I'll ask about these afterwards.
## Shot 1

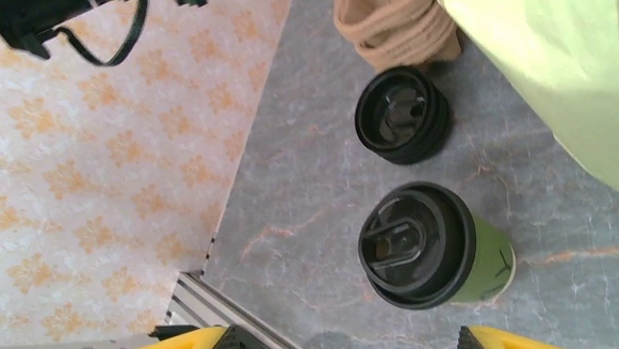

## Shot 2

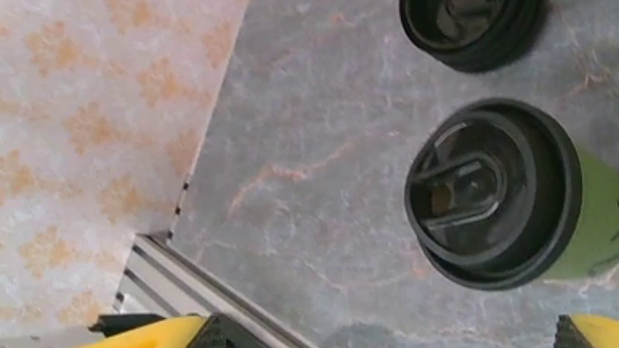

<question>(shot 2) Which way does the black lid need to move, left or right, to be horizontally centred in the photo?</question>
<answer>left</answer>
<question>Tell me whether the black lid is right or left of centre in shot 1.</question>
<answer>right</answer>
